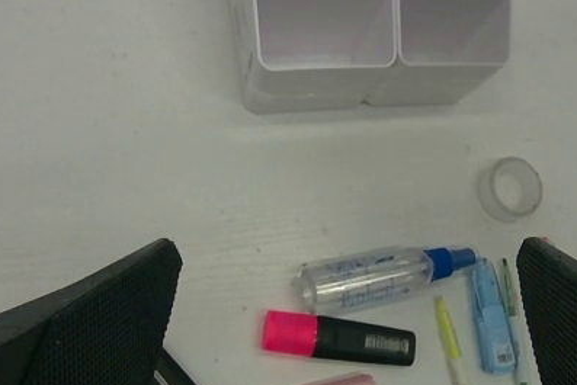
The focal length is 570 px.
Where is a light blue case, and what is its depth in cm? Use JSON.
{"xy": [490, 321], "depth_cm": 41.6}
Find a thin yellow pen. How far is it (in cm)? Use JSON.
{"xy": [448, 336], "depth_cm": 41.1}
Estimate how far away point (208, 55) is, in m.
0.416
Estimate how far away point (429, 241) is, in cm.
43.3
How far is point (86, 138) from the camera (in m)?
0.370
